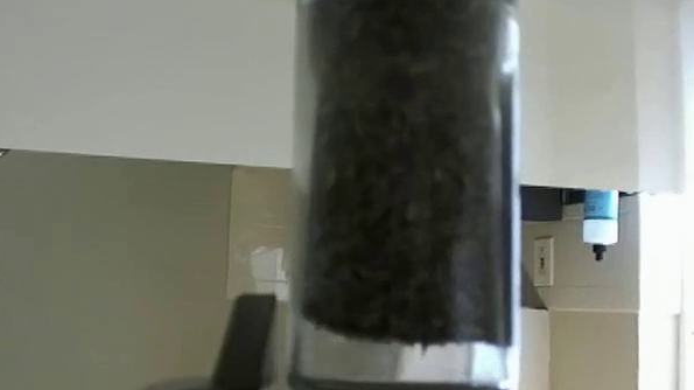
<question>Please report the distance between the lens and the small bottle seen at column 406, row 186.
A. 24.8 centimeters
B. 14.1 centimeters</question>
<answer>B</answer>
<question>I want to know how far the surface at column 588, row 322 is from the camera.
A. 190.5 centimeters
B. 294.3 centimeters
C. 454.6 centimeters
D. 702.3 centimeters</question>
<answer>A</answer>
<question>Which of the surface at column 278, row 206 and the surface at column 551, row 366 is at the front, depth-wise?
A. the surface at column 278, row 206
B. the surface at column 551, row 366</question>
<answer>B</answer>
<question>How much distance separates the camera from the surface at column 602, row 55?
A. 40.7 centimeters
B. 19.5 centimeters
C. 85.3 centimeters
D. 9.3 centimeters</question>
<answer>B</answer>
